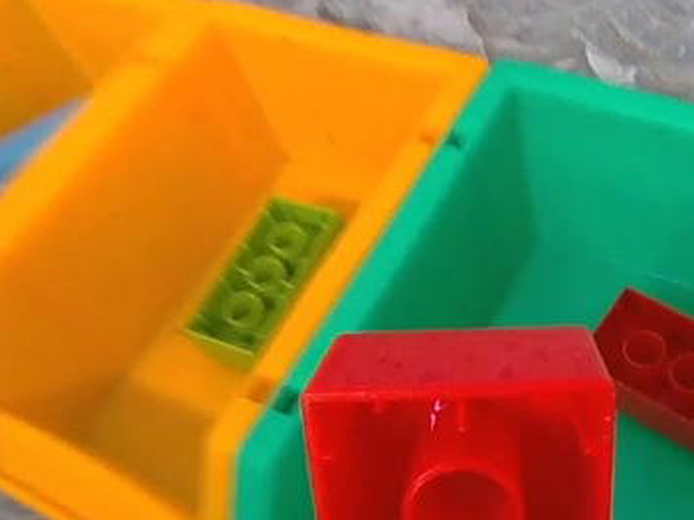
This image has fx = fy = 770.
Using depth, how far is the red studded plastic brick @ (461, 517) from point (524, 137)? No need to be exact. 19 cm.
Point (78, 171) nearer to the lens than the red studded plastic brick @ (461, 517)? No.
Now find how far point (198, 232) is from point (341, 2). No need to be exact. 16 cm.
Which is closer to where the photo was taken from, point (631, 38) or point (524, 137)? Point (524, 137).
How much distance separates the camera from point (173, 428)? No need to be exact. 29 cm.
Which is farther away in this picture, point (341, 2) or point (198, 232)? Point (341, 2).
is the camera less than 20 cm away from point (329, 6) No.
